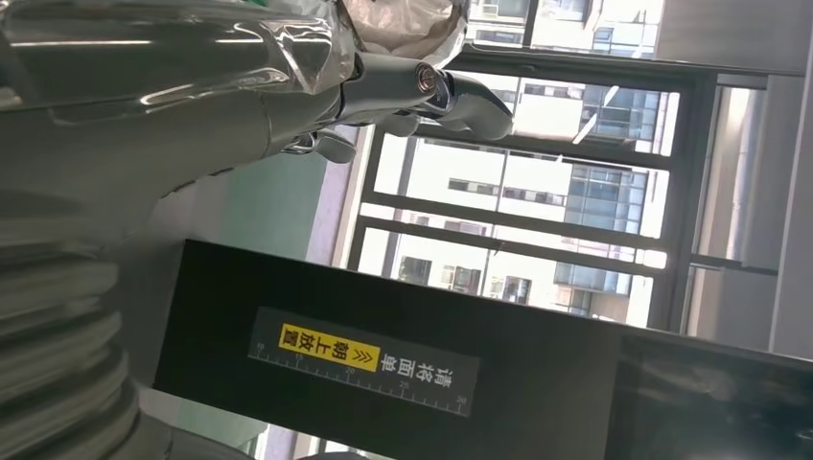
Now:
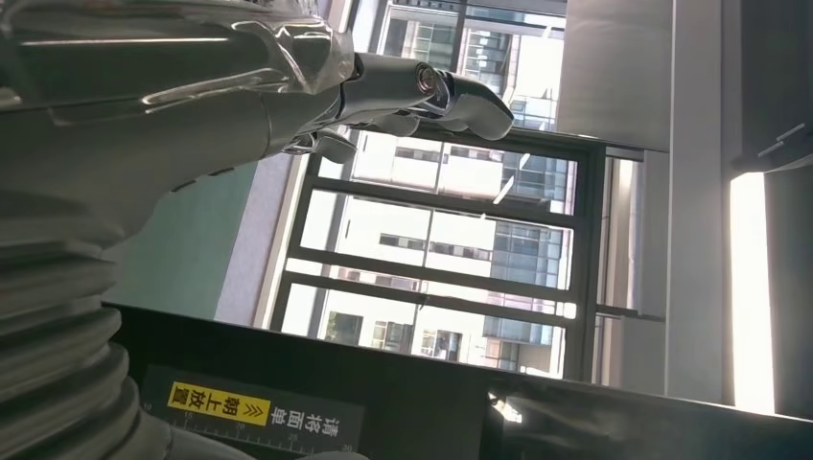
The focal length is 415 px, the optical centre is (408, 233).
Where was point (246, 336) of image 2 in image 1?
[353, 281]
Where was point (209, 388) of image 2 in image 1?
[318, 332]
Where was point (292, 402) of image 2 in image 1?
[403, 349]
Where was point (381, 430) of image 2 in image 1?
[498, 384]
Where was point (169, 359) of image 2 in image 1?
[277, 302]
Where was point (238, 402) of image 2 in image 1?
[347, 347]
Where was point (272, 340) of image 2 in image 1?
[380, 286]
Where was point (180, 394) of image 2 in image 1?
[290, 336]
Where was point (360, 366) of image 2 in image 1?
[477, 316]
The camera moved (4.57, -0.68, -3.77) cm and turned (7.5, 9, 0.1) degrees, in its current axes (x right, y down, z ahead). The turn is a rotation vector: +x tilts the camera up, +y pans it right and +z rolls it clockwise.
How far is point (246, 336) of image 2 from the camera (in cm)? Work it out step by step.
Same point in image 1: (353, 281)
Lens distortion: small
Corrected for the turn = (353, 281) rotated by (-7.5, -9, -0.1) degrees = (282, 340)
Parallax in x = 282 - 246 = 36 px
Pixels from centre = 282 - 408 = -126 px
Depth = (focal length * move right - pixels from centre * move ahead) / parallax = (415 * 4.57 - (-126) * (-3.77)) / 36 = (1896.55 - 475.02) / 36 = 1421.53 / 36 = 39.5 cm
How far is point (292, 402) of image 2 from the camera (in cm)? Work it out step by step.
Same point in image 1: (403, 349)
Lens distortion: small
Corrected for the turn = (403, 349) rotated by (-7.5, -9, -0.1) degrees = (335, 413)
Parallax in x = 335 - 292 = 43 px
Pixels from centre = 335 - 408 = -73 px
Depth = (focal length * move right - pixels from centre * move ahead) / parallax = (415 * 4.57 - (-73) * (-3.77)) / 43 = (1896.55 - 275.21) / 43 = 1621.34 / 43 = 37.7 cm
